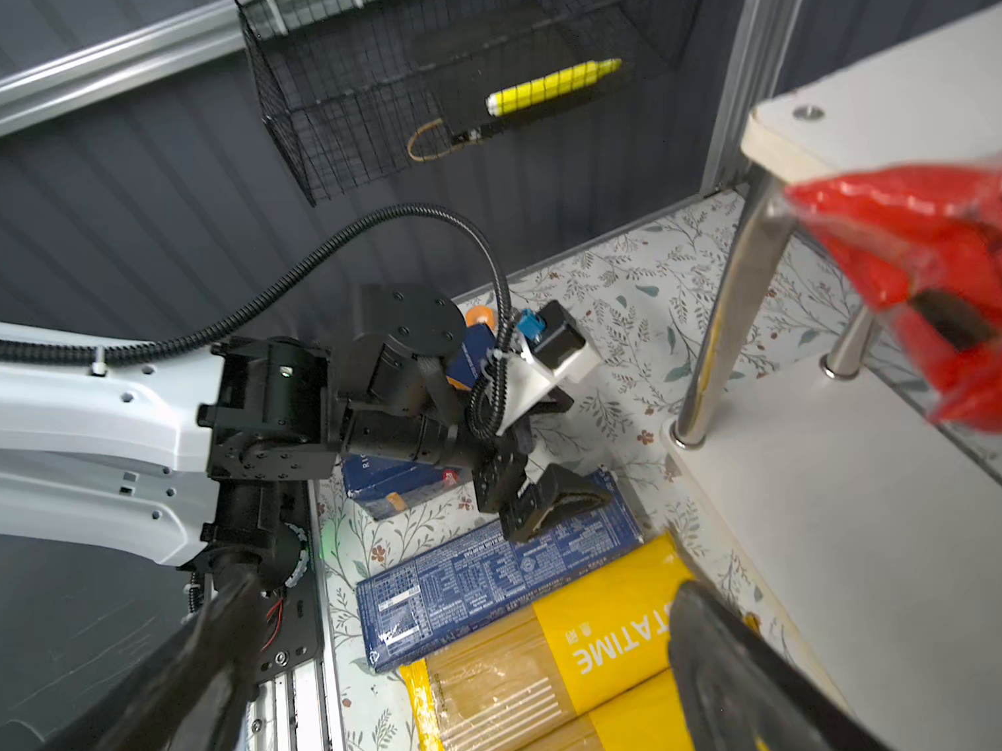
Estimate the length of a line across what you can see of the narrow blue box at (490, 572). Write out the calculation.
Real span ≈ 26.8 cm
Edges: (363, 632), (628, 508)
Apparent span = √((628 − 363)² + (632 − 508)²) = 293 px
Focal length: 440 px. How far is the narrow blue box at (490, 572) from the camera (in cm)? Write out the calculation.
Distance = focal length × real span / apparent span = 440 × 26.8 / 293 = 40.2 cm
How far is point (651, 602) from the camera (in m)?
0.376
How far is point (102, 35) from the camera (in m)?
0.386
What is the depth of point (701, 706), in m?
0.083
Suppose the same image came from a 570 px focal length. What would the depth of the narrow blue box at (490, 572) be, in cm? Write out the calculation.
Distance = focal length × real span / apparent span = 570 × 26.8 / 293 = 52.1 cm
